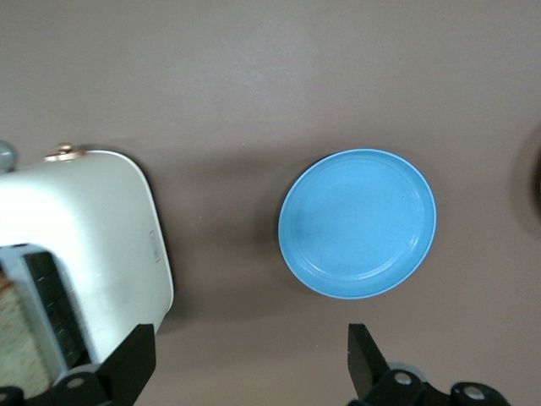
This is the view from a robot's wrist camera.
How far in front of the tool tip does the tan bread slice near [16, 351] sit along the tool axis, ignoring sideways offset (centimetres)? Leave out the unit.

9.2

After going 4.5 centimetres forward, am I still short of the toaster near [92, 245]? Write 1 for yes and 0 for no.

1

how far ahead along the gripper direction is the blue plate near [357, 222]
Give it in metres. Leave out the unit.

0.264

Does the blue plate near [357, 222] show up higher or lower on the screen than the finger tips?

higher

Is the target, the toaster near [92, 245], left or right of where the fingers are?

left

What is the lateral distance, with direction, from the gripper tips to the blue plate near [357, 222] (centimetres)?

12.0 right

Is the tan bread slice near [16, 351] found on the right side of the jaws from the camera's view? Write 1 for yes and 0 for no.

0

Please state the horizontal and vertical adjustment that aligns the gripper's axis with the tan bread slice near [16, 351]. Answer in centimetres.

19.6 left, 6.3 down

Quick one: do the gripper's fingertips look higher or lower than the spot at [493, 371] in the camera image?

higher

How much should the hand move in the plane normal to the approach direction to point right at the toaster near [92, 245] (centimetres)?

13.7 left, 2.1 up

